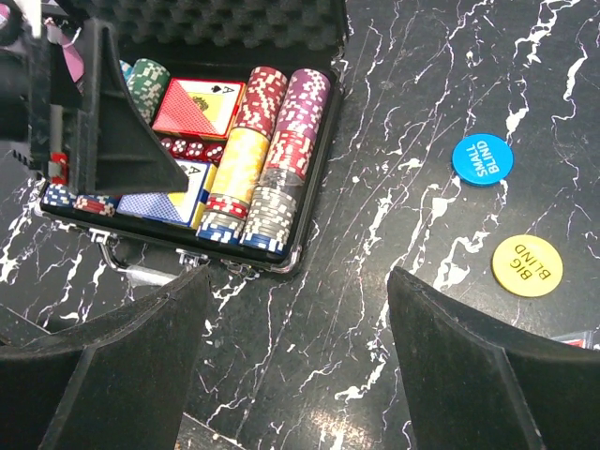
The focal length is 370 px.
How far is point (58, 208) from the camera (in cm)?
37.3
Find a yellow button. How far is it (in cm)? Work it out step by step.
Location: (526, 262)
Opposite edges: (505, 288), (549, 244)
Size in pixels = sqrt((549 - 505)^2 + (288 - 244)^2) = 62 px
True size: about 5.1 cm
Depth = focal length * true size / size in pixels = 370 * 5.1 / 62 = 30.4 cm
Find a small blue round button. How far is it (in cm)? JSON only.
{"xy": [482, 157], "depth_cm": 32.6}
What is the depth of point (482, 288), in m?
0.299
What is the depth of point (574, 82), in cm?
33.3
